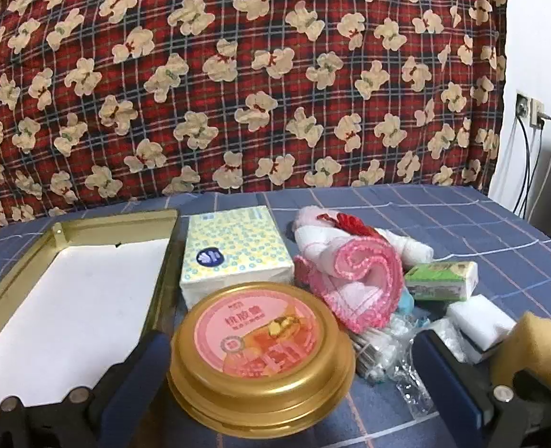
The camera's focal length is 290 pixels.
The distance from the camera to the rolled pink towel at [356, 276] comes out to 173 millimetres.
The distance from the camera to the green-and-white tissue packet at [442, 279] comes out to 227 millimetres.
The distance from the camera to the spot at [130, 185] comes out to 500 millimetres.
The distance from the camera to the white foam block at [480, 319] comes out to 187 millimetres.
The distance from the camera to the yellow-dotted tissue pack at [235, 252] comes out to 244 millimetres.
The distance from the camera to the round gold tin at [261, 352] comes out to 148 millimetres.
